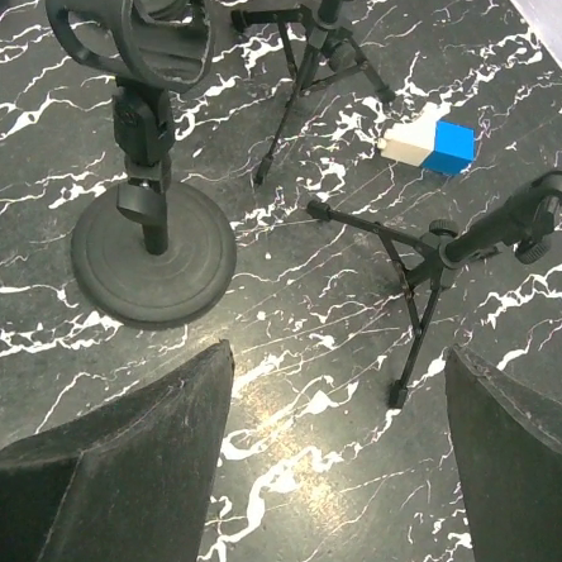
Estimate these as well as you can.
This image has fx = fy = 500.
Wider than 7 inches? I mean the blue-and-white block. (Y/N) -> N
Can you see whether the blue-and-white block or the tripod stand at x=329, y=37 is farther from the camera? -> The blue-and-white block
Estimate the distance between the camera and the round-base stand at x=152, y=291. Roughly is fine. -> 14 inches
